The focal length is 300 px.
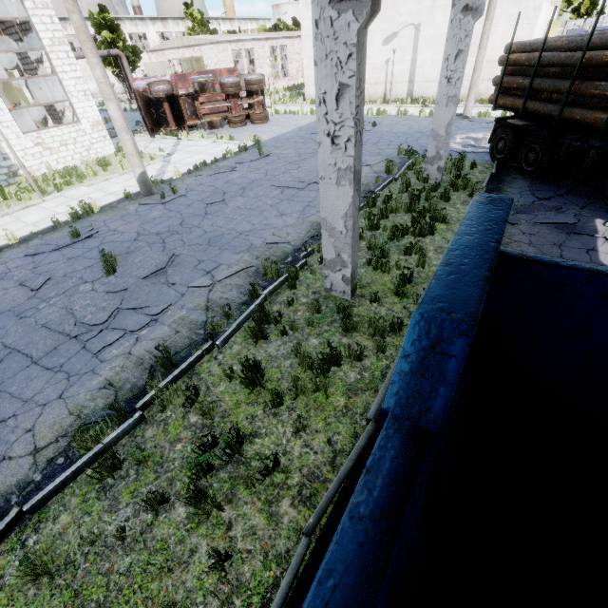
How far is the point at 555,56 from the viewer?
27.3ft

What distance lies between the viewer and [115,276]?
24.6ft

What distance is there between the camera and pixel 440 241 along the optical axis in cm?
757

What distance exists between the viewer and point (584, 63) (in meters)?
7.61

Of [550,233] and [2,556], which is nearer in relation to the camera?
[2,556]

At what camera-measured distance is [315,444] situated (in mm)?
3977

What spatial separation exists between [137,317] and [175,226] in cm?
432

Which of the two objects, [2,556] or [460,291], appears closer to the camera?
[460,291]

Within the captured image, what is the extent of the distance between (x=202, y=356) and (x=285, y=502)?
8.82ft

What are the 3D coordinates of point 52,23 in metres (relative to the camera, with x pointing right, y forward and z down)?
(-11.89, 14.39, -13.29)

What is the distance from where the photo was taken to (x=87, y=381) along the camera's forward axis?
16.6 ft

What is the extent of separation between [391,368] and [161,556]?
3.59 m

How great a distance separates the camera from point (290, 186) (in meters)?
11.3

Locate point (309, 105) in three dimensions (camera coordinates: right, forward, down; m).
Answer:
(0.45, 25.98, -16.93)

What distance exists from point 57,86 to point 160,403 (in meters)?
22.1

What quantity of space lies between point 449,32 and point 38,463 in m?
12.7

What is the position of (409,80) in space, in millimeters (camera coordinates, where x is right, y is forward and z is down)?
(7905, 22688, -16697)

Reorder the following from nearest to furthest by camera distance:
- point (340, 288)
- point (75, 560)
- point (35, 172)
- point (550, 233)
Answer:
point (75, 560) < point (340, 288) < point (550, 233) < point (35, 172)

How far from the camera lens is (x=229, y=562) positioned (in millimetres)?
3117

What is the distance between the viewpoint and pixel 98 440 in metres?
3.99

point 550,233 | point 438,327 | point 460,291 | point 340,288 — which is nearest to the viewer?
point 438,327

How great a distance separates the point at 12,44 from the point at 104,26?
25.2 m

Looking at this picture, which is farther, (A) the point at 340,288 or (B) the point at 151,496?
(A) the point at 340,288
